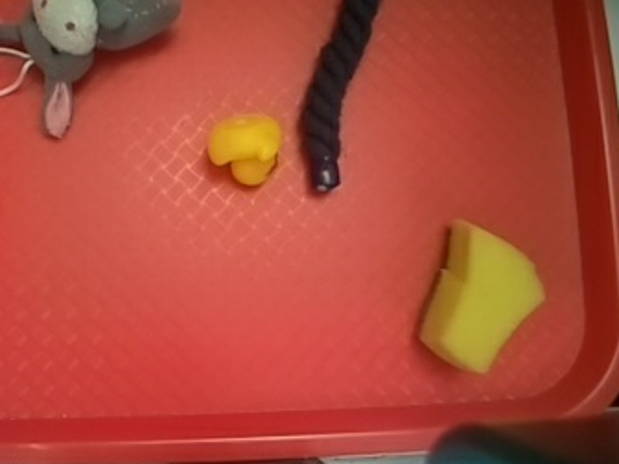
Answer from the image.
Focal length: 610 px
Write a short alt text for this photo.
A red tray holds a grey plush toy, a small yellow object, a dark rope and a yellow sponge-like piece.
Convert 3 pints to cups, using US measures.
6 cups
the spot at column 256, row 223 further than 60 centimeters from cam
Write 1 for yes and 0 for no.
0
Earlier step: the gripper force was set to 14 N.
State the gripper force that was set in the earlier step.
The gripper force was set to 14 N.
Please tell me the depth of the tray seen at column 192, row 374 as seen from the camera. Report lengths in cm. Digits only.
27.2
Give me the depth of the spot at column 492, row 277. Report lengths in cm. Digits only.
28.2
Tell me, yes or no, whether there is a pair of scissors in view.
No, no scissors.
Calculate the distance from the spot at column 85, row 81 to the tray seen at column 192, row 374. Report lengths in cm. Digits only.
14.7
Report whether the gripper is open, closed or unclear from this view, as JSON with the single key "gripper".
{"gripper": "unclear"}
